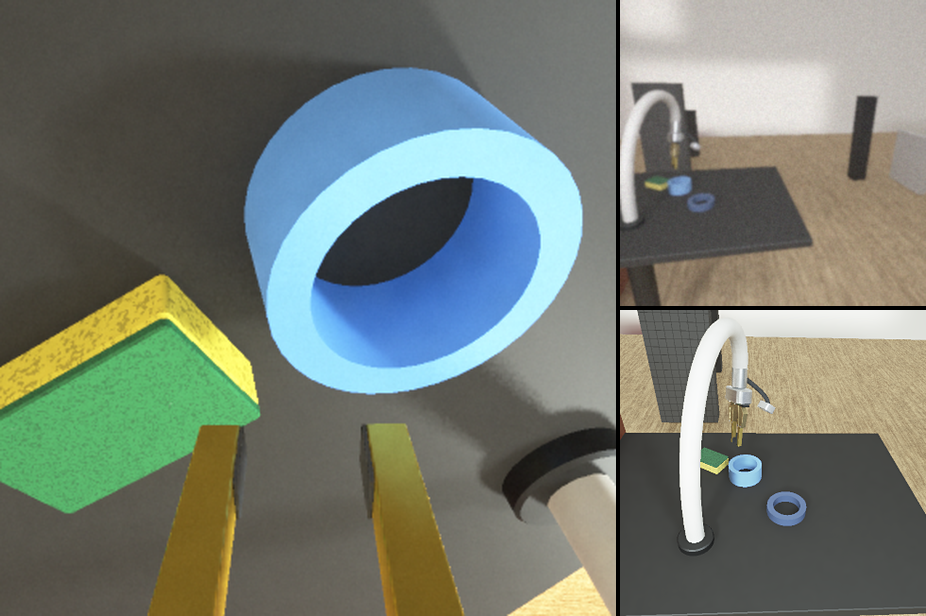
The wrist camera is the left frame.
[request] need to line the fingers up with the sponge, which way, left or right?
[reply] left
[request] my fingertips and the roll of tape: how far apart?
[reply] 110 mm
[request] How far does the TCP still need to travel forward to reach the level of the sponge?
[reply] 59 mm
